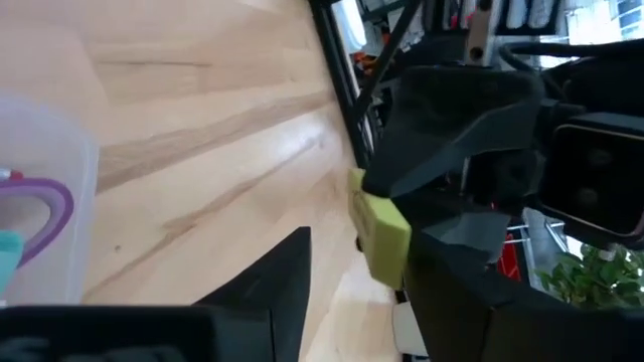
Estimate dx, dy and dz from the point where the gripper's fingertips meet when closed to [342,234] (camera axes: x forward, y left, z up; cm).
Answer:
(38.8, -1.9, -6.2)

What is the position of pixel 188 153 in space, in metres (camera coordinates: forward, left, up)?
(0.247, 0.103, 0.022)

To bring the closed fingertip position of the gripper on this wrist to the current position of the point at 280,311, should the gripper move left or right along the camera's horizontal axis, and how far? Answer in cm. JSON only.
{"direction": "left", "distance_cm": 1.9}

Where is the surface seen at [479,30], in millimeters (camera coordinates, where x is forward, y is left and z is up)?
(139, -67, 65)

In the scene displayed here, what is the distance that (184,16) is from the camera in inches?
10.74

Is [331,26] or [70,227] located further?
[331,26]

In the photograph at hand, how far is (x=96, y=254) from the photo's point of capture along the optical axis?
0.565 feet

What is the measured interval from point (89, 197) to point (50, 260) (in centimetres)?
3.6

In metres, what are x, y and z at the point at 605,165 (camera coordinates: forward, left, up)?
(0.139, -0.122, 0.007)

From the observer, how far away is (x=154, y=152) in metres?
0.219

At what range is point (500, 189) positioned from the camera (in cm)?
15.5

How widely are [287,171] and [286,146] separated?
0.106 ft

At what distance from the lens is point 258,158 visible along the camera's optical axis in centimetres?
33.1

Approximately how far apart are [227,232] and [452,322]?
0.739 ft

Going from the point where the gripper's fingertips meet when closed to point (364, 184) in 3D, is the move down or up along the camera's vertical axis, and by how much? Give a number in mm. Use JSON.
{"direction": "up", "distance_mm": 18}

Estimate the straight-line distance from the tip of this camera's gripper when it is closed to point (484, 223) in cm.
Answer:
6.9

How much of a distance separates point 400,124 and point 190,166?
0.176 metres

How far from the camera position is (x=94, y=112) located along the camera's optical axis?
186 millimetres

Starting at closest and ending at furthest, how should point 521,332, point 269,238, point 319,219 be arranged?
point 521,332, point 269,238, point 319,219

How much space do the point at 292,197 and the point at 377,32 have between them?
2735 mm

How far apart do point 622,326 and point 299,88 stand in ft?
1.493

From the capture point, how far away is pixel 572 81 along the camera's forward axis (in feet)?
0.612

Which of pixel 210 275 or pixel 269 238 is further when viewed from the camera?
pixel 269 238

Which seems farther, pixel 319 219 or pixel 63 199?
pixel 319 219

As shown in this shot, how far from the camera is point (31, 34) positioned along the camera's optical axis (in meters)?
0.165

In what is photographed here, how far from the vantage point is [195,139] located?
0.842 ft

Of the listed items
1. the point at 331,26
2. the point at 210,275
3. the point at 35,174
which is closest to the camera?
the point at 35,174
